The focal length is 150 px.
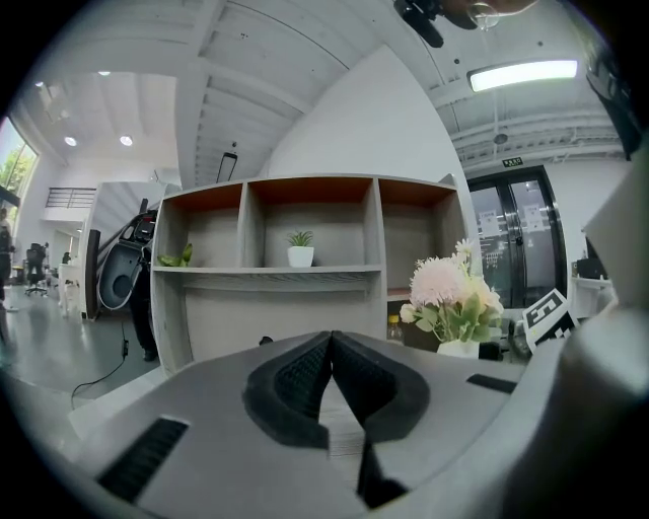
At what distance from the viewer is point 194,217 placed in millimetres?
430

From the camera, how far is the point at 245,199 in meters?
0.314

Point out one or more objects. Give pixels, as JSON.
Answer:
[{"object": "flowers", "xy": [450, 299]}]

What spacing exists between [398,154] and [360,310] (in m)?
0.686

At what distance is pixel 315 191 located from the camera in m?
0.383

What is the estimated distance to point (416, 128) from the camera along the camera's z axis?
0.510 metres

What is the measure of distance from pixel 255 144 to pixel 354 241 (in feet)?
7.771

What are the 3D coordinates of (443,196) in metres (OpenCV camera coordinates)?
(0.344, -0.184, 0.369)

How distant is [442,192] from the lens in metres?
0.349

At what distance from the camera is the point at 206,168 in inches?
81.10

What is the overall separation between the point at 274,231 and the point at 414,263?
1.442 feet

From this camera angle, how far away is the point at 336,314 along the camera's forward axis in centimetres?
41.3

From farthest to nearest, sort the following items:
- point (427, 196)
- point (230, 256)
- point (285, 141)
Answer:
point (285, 141)
point (230, 256)
point (427, 196)

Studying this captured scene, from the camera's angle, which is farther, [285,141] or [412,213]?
[285,141]

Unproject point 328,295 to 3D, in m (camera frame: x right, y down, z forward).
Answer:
(0.004, 0.103, 0.417)

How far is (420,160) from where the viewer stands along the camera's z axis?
1.678 ft

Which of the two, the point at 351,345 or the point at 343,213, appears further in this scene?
the point at 343,213

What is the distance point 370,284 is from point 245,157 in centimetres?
272.4
